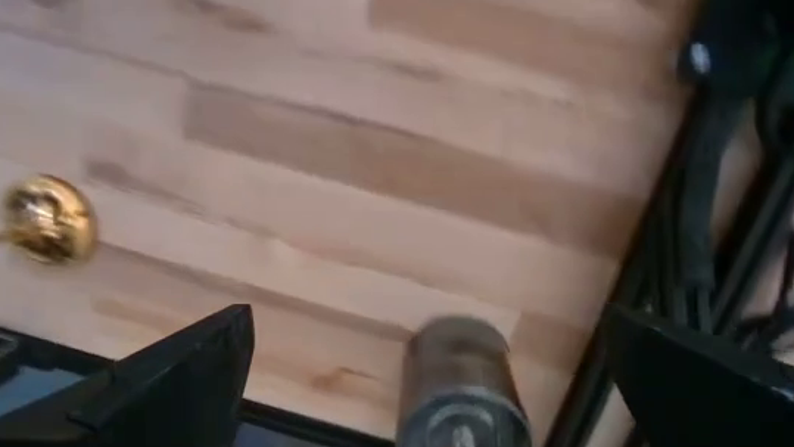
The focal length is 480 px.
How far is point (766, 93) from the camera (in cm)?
26.1
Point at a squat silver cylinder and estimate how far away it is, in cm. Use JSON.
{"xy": [463, 421], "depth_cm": 26.1}
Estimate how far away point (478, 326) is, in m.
0.330
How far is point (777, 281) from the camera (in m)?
0.306
